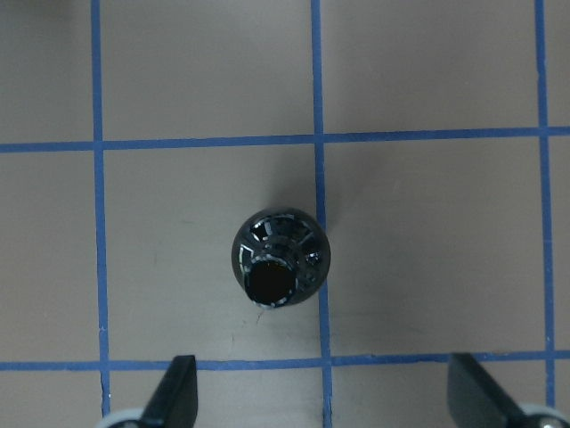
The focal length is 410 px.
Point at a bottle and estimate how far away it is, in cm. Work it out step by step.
Position in the image: (273, 236)
Edge pixels: (232, 266), (329, 246)
Size in pixels = √((329 - 232)² + (266 - 246)²) = 99 px
Physical size ≈ 7.5 cm
Depth = focal length × physical size / size in pixels = 410 × 7.5 / 99 = 31.1 cm
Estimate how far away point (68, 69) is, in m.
0.448
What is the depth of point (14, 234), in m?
0.451
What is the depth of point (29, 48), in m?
0.449
